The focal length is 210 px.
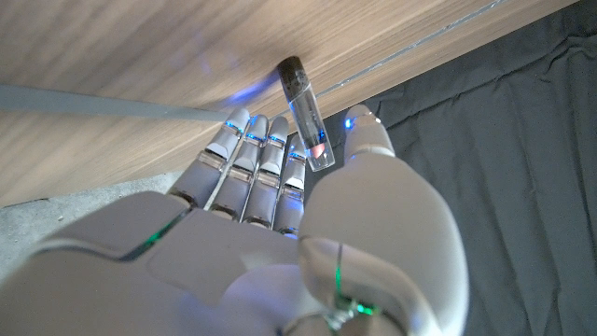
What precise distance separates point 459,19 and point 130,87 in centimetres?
28.9

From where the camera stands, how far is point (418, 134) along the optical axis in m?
0.553

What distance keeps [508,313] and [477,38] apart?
2.424 feet

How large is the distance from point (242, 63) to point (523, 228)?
79.3 cm

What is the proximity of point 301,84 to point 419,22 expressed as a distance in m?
0.124

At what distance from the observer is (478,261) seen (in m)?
0.607

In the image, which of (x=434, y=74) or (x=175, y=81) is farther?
(x=434, y=74)

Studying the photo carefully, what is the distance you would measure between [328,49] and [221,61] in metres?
0.082

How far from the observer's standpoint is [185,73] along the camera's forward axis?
4.52 inches

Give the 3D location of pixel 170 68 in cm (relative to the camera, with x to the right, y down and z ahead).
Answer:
(-6.4, -4.9, 10.6)

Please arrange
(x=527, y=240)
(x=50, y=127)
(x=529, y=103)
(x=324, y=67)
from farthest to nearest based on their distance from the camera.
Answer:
(x=527, y=240) → (x=529, y=103) → (x=324, y=67) → (x=50, y=127)

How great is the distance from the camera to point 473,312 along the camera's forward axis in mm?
651

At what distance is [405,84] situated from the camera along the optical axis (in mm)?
527

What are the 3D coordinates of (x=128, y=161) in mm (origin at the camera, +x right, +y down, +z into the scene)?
(-181, -12, 225)

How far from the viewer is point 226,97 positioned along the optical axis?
166 mm

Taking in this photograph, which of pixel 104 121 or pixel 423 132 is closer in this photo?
pixel 104 121

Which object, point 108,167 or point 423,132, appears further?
point 423,132

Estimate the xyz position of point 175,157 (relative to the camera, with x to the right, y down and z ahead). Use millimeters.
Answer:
(-168, -21, 293)

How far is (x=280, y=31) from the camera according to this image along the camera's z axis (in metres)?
0.112

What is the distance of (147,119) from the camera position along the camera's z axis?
0.495 ft

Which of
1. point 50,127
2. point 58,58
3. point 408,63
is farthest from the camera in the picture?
point 408,63

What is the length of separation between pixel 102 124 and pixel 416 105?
0.609 meters

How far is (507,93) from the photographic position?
478mm
